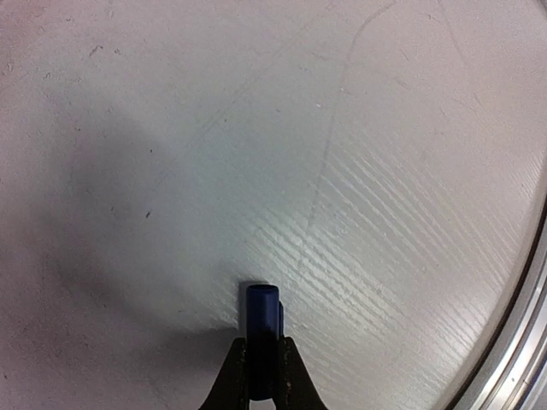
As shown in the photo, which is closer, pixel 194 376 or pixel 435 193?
pixel 194 376

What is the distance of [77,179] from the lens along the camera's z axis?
0.09 m

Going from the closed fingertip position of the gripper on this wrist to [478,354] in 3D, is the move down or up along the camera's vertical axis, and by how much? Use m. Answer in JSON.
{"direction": "down", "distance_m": 0.035}

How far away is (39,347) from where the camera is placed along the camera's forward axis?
0.274 feet

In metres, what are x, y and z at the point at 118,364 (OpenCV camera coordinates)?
(-0.056, 0.063, 0.090)

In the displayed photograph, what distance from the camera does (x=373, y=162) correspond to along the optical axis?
0.373ft

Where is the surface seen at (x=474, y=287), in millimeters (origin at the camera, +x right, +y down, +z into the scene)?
(108, 45, 119)

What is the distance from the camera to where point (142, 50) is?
10.1 cm

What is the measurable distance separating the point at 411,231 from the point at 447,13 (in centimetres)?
14.6

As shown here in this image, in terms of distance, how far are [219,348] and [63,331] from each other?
0.205 ft

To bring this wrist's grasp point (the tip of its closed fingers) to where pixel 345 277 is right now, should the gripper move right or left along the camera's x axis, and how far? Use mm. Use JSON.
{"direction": "right", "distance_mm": 30}

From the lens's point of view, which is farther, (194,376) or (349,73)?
(349,73)

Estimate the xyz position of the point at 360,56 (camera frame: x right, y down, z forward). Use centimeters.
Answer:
(4.3, -6.6, 11.8)

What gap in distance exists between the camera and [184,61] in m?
0.10

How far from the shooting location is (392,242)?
0.11 metres

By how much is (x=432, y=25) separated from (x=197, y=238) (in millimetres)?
171

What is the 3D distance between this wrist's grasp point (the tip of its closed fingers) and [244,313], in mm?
15

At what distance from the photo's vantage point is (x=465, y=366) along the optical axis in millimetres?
115

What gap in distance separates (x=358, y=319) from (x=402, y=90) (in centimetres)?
10.4

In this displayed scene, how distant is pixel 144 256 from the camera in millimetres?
96

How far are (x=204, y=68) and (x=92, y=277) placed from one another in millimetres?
90

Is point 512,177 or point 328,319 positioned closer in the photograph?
point 328,319

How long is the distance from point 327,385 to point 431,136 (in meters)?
0.12

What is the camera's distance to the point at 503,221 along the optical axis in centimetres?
12.7

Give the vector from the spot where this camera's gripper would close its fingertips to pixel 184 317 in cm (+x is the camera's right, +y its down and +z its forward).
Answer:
(-3.0, -1.0, 0.2)
